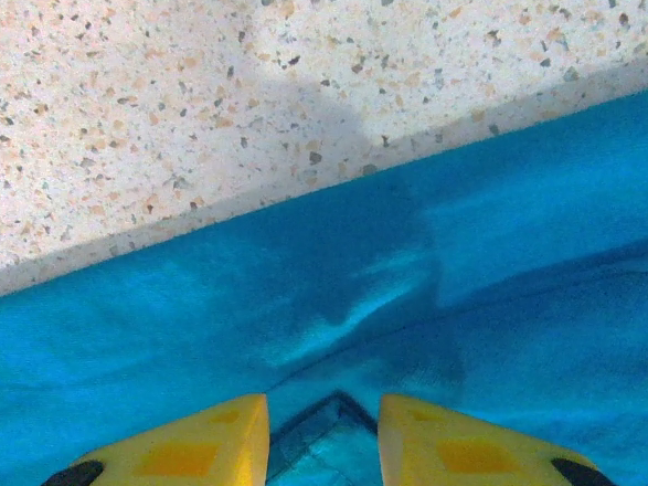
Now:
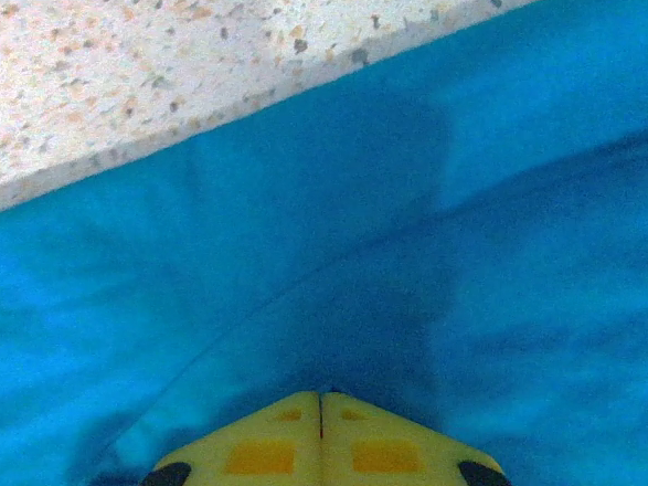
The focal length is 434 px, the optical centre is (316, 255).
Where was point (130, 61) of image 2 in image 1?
[153, 161]
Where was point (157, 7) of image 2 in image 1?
[181, 114]
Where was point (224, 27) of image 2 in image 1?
[244, 136]
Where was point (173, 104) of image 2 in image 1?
[193, 204]
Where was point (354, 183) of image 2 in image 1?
[365, 284]
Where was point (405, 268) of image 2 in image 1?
[412, 366]
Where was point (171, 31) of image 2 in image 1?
[194, 137]
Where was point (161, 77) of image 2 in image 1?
[182, 178]
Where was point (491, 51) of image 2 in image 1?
[491, 169]
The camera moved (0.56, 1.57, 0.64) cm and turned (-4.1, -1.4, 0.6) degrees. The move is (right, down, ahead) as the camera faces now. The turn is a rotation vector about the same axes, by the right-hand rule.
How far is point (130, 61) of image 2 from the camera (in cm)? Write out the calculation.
Match in image 1: (153, 161)
Lens distortion: small
Corrected for the turn = (153, 161) rotated by (4.1, 1.4, -0.6) degrees = (161, 131)
Parallax in y = 131 - 61 = 70 px
Pixels from centre = 131 - 255 = -124 px
Depth = (focal length · move down - pixels from centre · move ahead) / parallax = (434 · 1.57 - (-124) · 0.64) / 70 = (681.38 - (-79.36)) / 70 = 760.74 / 70 = 10.9 cm
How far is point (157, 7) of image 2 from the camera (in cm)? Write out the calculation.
Match in image 1: (181, 114)
Lens distortion: small
Corrected for the turn = (181, 114) rotated by (4.1, 1.4, -0.6) degrees = (188, 81)
Parallax in y = 81 - 7 = 74 px
Pixels from centre = 81 - 255 = -174 px
Depth = (focal length · move down - pixels from centre · move ahead) / parallax = (434 · 1.57 - (-174) · 0.64) / 74 = (681.38 - (-111.36)) / 74 = 792.74 / 74 = 10.7 cm
